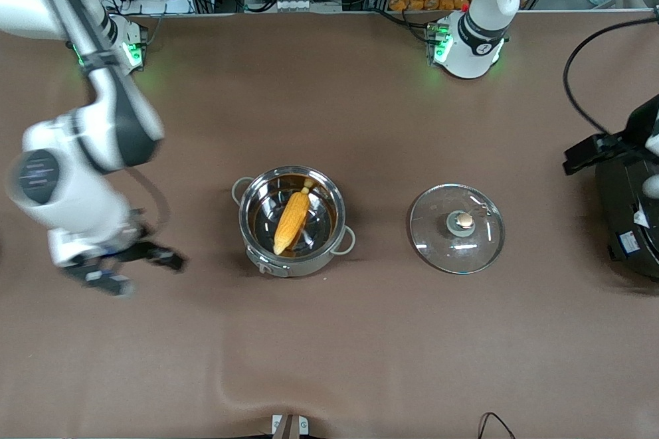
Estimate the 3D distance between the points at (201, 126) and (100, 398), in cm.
72.3
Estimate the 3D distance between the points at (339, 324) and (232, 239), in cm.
33.5
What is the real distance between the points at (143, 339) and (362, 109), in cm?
83.0
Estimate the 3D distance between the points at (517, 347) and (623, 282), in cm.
31.8
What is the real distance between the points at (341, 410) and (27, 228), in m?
0.895
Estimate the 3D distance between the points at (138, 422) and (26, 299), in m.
0.407
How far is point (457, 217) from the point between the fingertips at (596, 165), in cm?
40.6
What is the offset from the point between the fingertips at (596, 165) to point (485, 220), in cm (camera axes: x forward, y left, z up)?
44.6, -3.7, -8.9
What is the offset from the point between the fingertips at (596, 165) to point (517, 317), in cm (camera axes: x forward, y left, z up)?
36.3, -7.4, -31.7
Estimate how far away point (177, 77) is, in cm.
128.3
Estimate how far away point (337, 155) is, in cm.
118.1
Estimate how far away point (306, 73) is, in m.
1.268
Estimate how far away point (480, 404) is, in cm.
96.1
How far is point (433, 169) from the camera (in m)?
1.162
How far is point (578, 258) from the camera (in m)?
1.072
